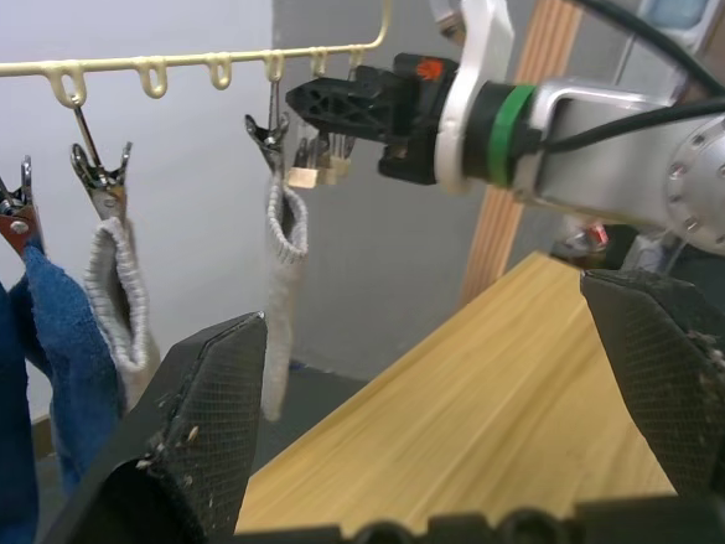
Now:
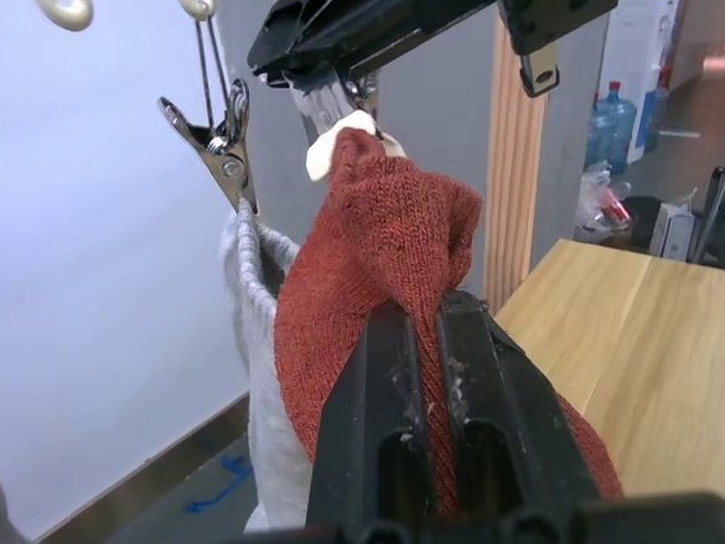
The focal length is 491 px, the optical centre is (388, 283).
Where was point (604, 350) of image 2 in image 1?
[548, 344]
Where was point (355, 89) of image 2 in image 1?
moved
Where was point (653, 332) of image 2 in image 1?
[590, 338]
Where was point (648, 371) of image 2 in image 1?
[578, 365]
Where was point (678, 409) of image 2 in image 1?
[592, 396]
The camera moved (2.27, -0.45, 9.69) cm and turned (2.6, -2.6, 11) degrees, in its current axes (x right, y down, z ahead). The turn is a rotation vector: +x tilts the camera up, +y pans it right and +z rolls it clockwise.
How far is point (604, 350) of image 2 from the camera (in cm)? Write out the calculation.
Match in image 1: (548, 344)
Lens distortion: small
Corrected for the turn = (548, 344) rotated by (-2.6, 2.6, -11) degrees = (585, 333)
Disparity in x = 585 - 604 = -19 px
Pixels from centre = 585 - 388 = 197 px
Depth = (focal length · move right - pixels from centre · move ahead) / disparity = (491 · 2.27 - 197 · 9.69) / (-19) = (1114.57 - 1908.93) / (-19) = -794.36 / (-19) = 41.8 cm
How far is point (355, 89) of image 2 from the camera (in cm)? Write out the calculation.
Match in image 1: it moved, so can't triangulate
Depth by eye ≈ 15.1 cm
